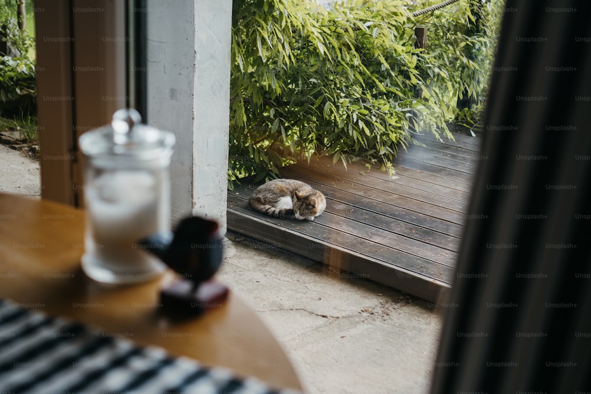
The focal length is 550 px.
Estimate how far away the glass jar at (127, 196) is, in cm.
63.5
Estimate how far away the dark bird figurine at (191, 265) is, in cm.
60.9
